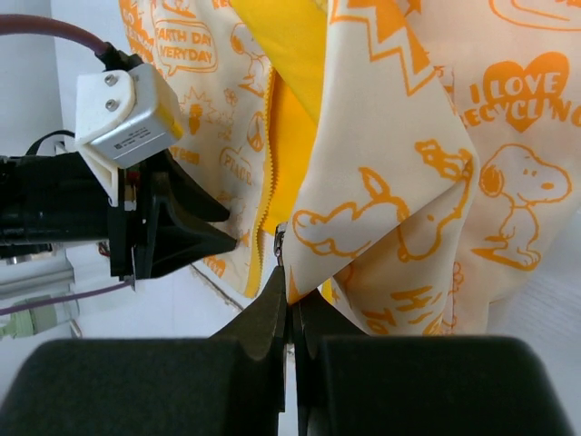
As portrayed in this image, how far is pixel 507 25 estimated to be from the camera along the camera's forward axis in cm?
15.2

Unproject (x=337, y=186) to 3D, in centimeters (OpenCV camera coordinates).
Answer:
(1.1, -1.0, 9.8)

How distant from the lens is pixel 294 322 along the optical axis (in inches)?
3.56

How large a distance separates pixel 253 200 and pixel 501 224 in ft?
0.617

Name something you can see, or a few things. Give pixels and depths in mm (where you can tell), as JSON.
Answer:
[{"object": "metal zipper slider", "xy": [278, 242]}, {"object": "fabric", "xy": [292, 289], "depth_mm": 108}]

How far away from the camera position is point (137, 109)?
175mm

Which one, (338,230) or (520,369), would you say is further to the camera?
(338,230)

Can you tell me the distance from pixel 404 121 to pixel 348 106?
17 millimetres

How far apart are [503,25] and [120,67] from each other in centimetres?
18.4

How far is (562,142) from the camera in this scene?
14.4 centimetres

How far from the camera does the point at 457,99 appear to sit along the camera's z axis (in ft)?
0.554

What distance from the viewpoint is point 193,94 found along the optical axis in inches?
12.08

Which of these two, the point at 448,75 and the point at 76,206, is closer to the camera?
the point at 448,75

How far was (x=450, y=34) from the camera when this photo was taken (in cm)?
16.8

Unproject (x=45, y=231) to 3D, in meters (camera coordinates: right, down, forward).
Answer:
(-0.156, 0.005, 0.219)

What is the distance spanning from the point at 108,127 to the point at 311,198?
129 millimetres

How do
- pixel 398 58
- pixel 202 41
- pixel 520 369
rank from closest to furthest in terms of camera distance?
pixel 520 369, pixel 398 58, pixel 202 41

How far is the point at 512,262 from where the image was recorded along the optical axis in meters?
0.166
